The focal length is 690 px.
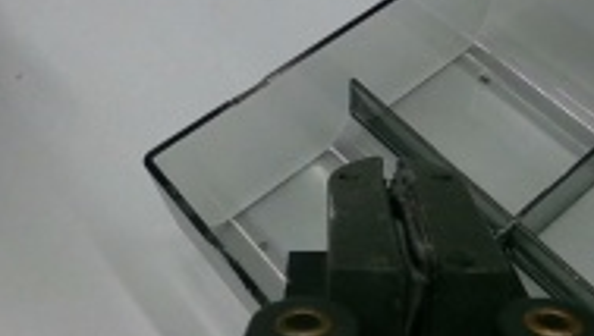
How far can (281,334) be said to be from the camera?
69 millimetres

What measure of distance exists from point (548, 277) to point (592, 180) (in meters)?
0.038

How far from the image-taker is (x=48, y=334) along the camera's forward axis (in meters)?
0.185

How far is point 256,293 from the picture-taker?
13.6cm

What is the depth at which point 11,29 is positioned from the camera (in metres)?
0.251

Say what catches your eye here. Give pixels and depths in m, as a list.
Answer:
- upright divider [407,136]: 0.183 m

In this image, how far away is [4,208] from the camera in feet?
0.685

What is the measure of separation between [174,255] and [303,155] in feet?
0.153

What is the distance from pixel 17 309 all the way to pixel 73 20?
0.110 metres

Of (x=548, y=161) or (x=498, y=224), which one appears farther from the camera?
(x=548, y=161)

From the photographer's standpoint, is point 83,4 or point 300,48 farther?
point 83,4

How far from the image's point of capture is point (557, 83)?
0.695 ft

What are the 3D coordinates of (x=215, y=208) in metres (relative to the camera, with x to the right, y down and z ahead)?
(-0.022, 0.011, 0.190)

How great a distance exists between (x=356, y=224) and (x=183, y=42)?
16.9cm

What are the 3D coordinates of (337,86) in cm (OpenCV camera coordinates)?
(1.1, -2.2, 18.8)

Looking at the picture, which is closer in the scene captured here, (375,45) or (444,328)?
(444,328)

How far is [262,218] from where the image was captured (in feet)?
0.645

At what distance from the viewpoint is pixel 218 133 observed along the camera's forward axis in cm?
16.6
